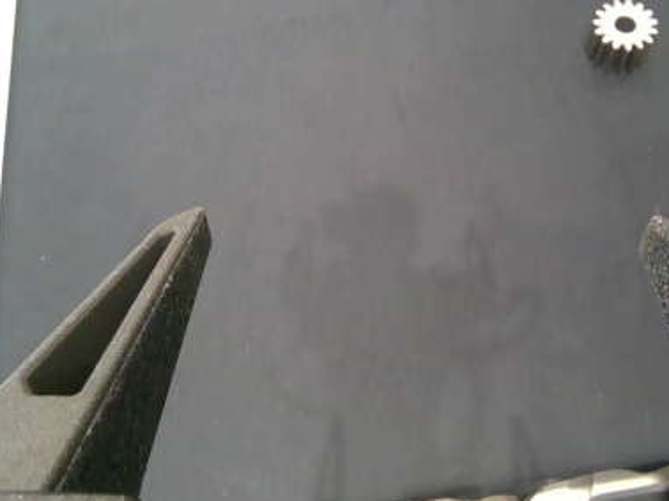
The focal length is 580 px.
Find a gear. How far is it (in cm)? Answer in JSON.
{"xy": [620, 38], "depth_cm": 38.6}
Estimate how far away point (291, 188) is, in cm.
39.3
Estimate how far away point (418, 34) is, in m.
0.429
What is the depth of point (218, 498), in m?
0.330
